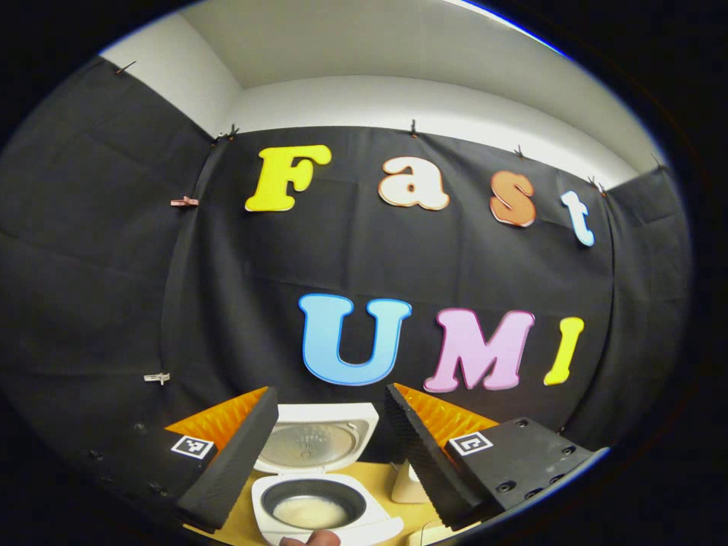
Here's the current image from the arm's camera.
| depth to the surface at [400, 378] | 26.1 inches. |
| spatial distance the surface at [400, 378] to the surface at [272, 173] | 35.2 inches. |
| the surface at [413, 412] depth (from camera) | 4.1 inches. |
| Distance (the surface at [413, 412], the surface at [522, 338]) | 29.6 inches. |
